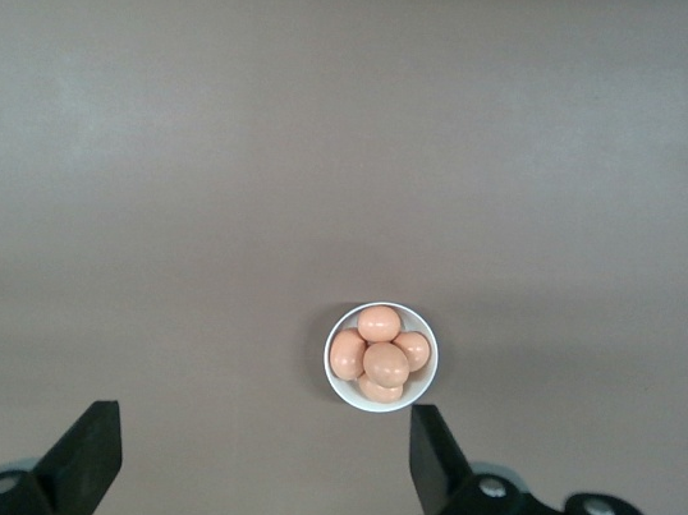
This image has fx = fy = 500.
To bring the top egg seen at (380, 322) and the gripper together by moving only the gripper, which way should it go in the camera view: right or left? Right
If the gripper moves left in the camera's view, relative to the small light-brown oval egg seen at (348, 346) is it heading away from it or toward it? Away from it
